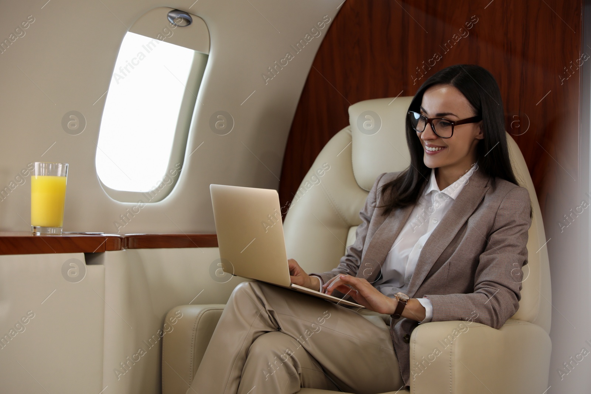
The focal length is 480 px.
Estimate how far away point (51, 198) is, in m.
1.271
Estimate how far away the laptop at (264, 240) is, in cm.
107.9
